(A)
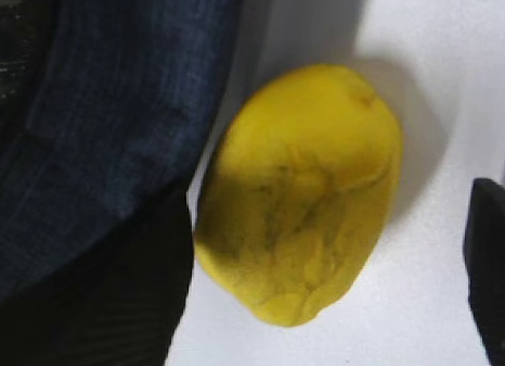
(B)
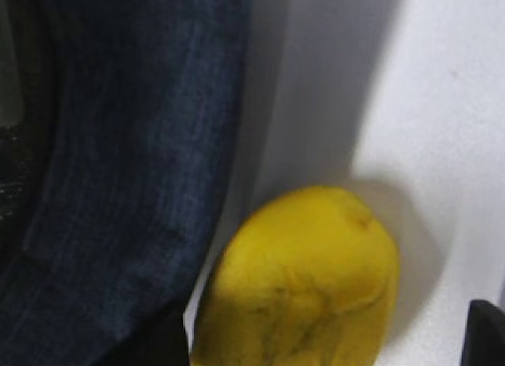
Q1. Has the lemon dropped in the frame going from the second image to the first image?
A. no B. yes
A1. A. no

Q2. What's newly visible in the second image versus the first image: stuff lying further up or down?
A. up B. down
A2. A. up

